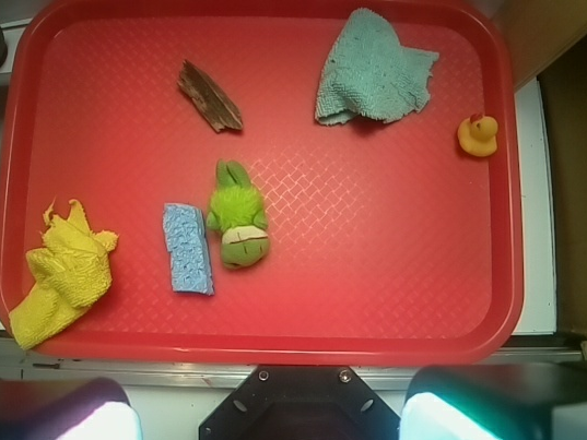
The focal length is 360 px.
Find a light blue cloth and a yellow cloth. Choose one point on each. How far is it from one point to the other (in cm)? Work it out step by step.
Light blue cloth: pixel (373, 71), depth ≈ 27.3 cm
Yellow cloth: pixel (63, 271), depth ≈ 24.9 cm
Gap across the image ≈ 27.4 cm
Depth gap = 27.3 - 24.9 = 2.4 cm
Straight-line distance = sqrt(gap across the image^2 + depth gap^2) = sqrt(27.4^2 + 2.4^2) = 27.5 cm
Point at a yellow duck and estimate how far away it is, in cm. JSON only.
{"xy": [479, 134], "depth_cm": 27.8}
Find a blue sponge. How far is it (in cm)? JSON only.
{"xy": [188, 248], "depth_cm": 26.9}
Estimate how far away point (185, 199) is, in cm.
29.0
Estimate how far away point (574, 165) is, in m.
0.270
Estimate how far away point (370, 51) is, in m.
0.275
